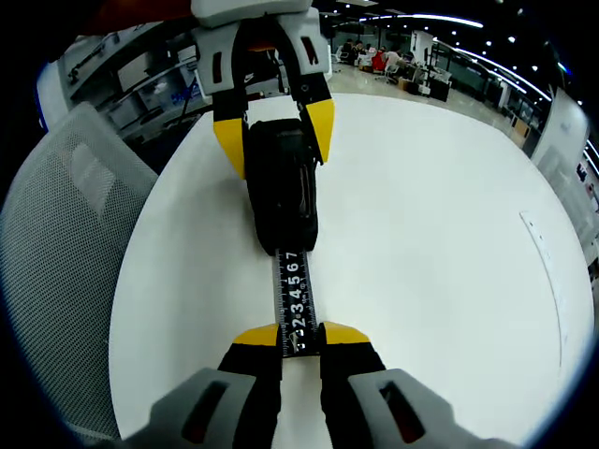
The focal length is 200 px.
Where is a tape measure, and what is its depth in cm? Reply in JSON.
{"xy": [298, 323], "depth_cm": 11.1}
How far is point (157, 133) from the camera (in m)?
1.09
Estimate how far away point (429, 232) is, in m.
0.17
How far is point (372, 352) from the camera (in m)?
0.07
